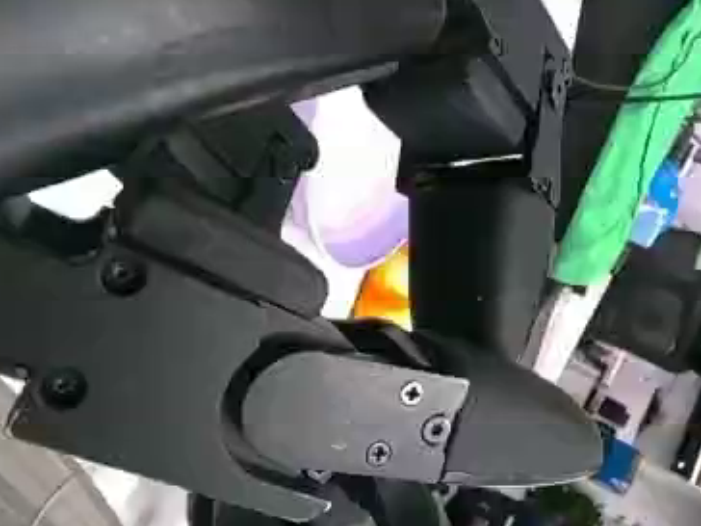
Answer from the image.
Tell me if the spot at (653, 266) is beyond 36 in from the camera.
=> yes
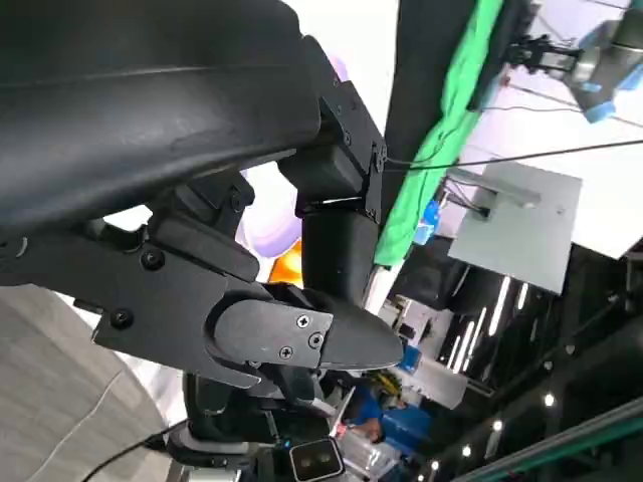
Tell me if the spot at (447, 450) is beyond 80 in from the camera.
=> yes
